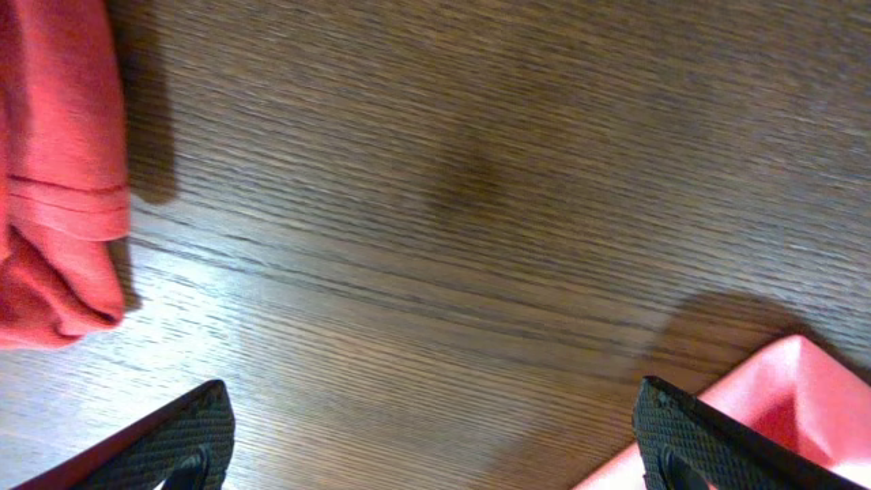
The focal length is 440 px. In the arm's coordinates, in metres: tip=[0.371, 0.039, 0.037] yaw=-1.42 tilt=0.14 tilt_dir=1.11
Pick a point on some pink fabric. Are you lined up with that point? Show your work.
Pink fabric: at (791, 394)
Where the gripper would land: (450, 301)
Offset right in the picture ≈ 0.103 m
Offset up in the picture ≈ -0.022 m
Picture right, in the arm's axes = (cos(yaw), sin(yaw)) = (cos(-1.42), sin(-1.42)) = (0.150, -0.989)
Picture up, in the arm's axes = (-sin(yaw), cos(yaw)) = (0.989, 0.150)
Move = offset right × picture right + offset up × picture up = 0.103 × (0.150, -0.989) + (-0.022) × (0.989, 0.150) = (-0.006, -0.105) m
New position = tip + move = (0.371, 0.039) + (-0.006, -0.105) = (0.365, -0.066) m
Distance to move = √((-0.006)² + (-0.105)²) = 0.105 m
Lined up (within 0.02 m)? 0.105 ≥ 0.02, so no
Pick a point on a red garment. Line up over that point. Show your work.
Red garment: at (64, 192)
Where the gripper would land: (450, 301)
Offset right in the picture ≈ -0.102 m
Offset up in the picture ≈ 0.036 m
Picture right, in the arm's axes = (cos(yaw), sin(yaw)) = (cos(-1.42), sin(-1.42)) = (0.150, -0.989)
Picture up, in the arm's axes = (-sin(yaw), cos(yaw)) = (0.989, 0.150)
Move = offset right × picture right + offset up × picture up = -0.102 × (0.150, -0.989) + 0.036 × (0.989, 0.150) = (0.020, 0.106) m
New position = tip + move = (0.371, 0.039) + (0.020, 0.106) = (0.391, 0.145) m
Distance to move = √(0.020² + 0.106²) = 0.108 m
Already lined up (within 0.02 m)? 0.108 ≥ 0.02, so no
